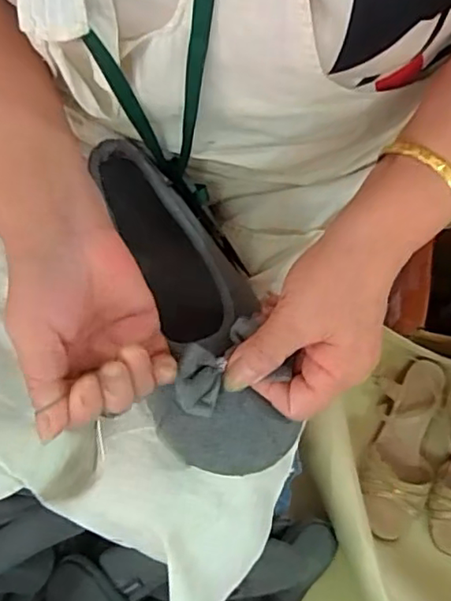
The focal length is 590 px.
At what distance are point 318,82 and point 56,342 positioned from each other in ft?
0.597

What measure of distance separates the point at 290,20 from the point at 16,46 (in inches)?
6.99

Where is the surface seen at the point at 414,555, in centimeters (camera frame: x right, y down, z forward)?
(24.9, 33.9, 77.2)

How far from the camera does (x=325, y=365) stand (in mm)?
313

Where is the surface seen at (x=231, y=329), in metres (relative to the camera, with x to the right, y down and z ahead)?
(0.003, 0.017, 0.344)

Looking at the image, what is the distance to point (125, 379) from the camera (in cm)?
30.0

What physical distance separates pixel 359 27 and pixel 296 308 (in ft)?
0.432

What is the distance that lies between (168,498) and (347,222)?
0.677 ft

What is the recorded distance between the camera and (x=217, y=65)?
0.284 meters

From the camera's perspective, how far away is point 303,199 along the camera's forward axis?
434 mm

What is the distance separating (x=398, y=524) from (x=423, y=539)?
0.127ft

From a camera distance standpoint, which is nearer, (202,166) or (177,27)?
(177,27)

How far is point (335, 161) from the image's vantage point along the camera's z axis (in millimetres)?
413

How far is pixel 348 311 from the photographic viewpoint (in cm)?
30.4

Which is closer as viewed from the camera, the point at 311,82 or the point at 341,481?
the point at 311,82

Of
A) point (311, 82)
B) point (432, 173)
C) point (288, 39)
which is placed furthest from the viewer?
point (432, 173)

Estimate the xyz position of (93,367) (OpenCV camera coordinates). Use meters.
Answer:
(-0.077, 0.039, 0.334)

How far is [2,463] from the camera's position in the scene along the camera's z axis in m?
0.372

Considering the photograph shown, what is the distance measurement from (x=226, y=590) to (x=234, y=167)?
0.308m

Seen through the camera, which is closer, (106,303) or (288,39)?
(288,39)

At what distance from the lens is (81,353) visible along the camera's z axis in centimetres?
33.1

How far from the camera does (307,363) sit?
1.094 feet

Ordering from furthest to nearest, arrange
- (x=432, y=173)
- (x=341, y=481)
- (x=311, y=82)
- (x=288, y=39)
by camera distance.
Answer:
(x=341, y=481) > (x=432, y=173) > (x=311, y=82) > (x=288, y=39)
